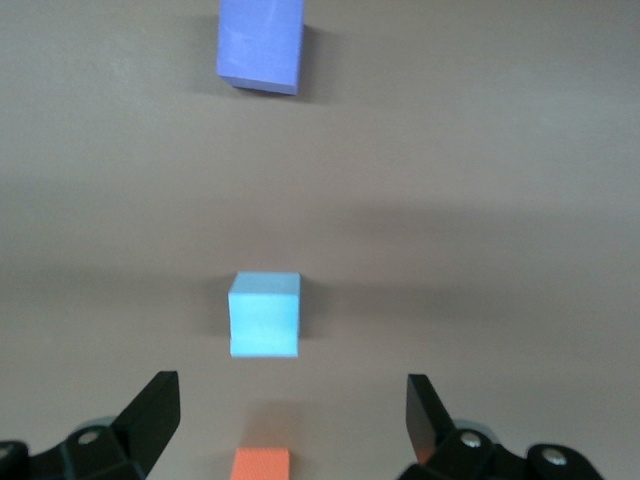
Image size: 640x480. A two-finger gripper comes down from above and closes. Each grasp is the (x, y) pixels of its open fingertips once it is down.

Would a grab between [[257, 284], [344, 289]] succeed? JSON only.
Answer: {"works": false, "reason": "finger_hits_object"}

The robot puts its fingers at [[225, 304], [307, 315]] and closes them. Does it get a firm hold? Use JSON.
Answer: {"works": true}

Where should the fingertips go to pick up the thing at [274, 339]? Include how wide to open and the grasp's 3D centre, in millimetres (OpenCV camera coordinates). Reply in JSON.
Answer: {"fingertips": [[223, 310], [310, 313]], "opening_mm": 82, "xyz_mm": [-53, 67, 368]}

